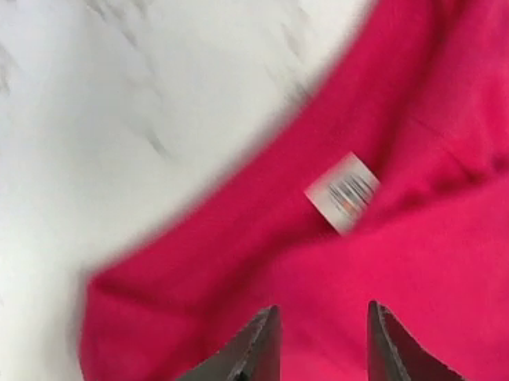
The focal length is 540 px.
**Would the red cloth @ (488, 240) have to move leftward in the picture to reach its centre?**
yes

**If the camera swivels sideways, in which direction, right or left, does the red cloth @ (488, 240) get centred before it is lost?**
right

